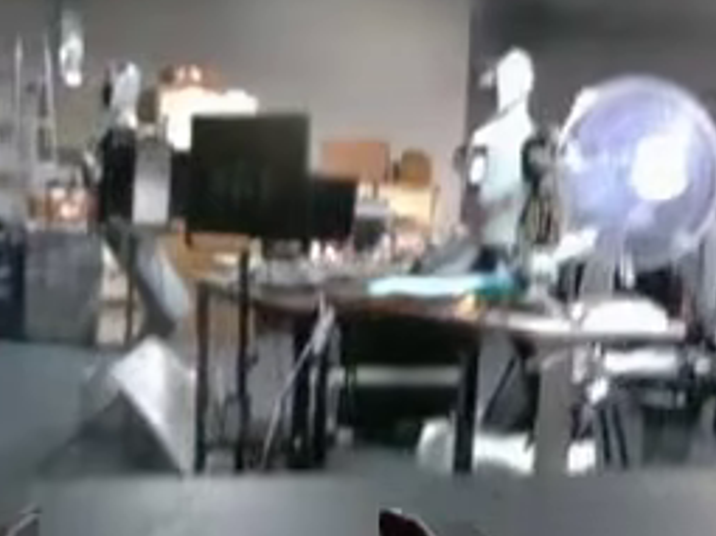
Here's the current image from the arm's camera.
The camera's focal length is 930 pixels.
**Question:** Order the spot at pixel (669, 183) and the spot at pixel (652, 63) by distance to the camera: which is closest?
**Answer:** the spot at pixel (669, 183)

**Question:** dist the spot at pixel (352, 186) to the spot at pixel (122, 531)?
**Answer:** about 3.73 meters

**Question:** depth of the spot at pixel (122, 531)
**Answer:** about 0.57 meters

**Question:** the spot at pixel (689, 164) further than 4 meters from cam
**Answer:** nope

